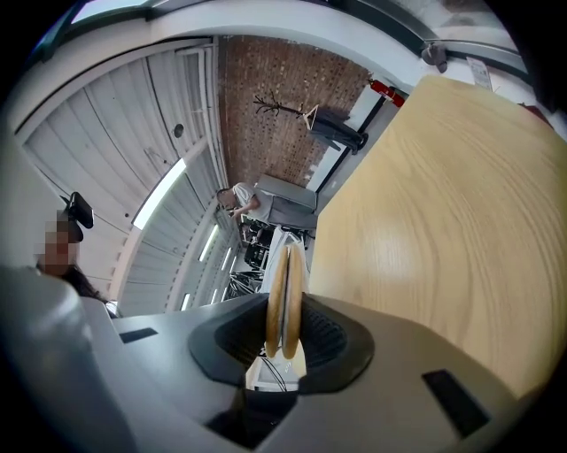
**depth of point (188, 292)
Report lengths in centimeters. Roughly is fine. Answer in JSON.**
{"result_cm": 365}

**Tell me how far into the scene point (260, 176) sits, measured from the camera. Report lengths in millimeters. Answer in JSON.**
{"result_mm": 3374}

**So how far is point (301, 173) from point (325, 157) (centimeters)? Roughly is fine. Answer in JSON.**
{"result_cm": 71}

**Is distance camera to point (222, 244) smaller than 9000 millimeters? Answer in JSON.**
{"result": true}

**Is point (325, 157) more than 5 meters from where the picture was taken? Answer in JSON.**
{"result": false}

